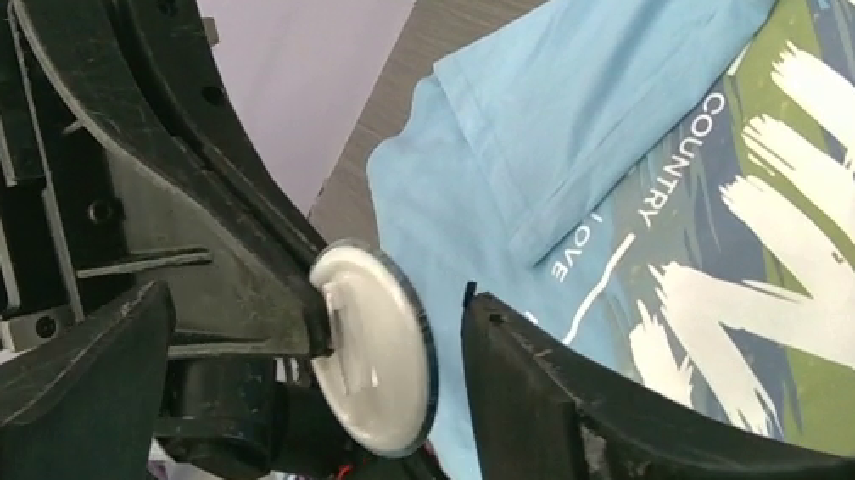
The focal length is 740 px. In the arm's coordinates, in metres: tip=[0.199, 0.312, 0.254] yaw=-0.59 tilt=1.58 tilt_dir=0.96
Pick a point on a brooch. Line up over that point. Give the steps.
Brooch: pixel (375, 346)
Going straight down, the gripper lands at: (313, 310)
Gap right in the image ≈ 0.008 m
Gap up in the image ≈ -0.010 m
Image right, in the arm's axes = (cos(yaw), sin(yaw)) = (cos(-0.59), sin(-0.59)) = (0.831, -0.556)
Image up, in the arm's axes = (-sin(yaw), cos(yaw)) = (0.556, 0.831)
Move = gap right · image right + gap up · image up = 0.008 · (0.831, -0.556) + (-0.010) · (0.556, 0.831) = (0.001, -0.013) m
Goal = tip + move = (0.199, 0.312) + (0.001, -0.013) = (0.200, 0.299) m
Length of the move = √(0.001² + (-0.013)²) = 0.013 m
Lined up before the move (within 0.02 m)? 0.013 < 0.02, so yes
